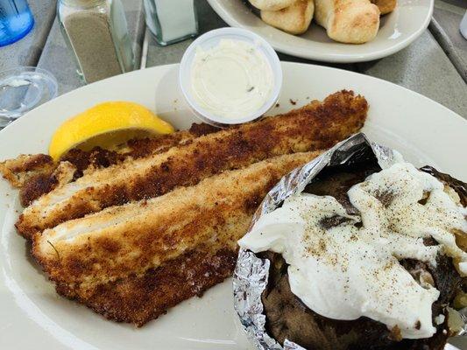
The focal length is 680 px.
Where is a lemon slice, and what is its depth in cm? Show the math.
Location: (106, 127)
Endpoints: (52, 138), (167, 122)
Size in pixels = sqrt((167 - 52)^2 + (138 - 122)^2) = 116 px
Physical size ≈ 7.1 cm
Depth = focal length * physical size / size in pixels = 680 * 7.1 / 116 = 41.6 cm
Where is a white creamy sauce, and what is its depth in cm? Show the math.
Location: (231, 79)
Endpoints: (191, 73), (272, 85)
Size in pixels = sqrt((272 - 191)^2 + (85 - 73)^2) = 82 px
Physical size ≈ 5.2 cm
Depth = focal length * physical size / size in pixels = 680 * 5.2 / 82 = 43.1 cm
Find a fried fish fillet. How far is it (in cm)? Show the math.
Location: (200, 161)
Endpoints: (18, 221), (365, 106)
Size in pixels = sqrt((365 - 18)^2 + (221 - 106)^2) = 366 px
Physical size ≈ 21.9 cm
Depth = focal length * physical size / size in pixels = 680 * 21.9 / 366 = 40.7 cm
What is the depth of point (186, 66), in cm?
42.9
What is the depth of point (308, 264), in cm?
32.2
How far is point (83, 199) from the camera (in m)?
0.389
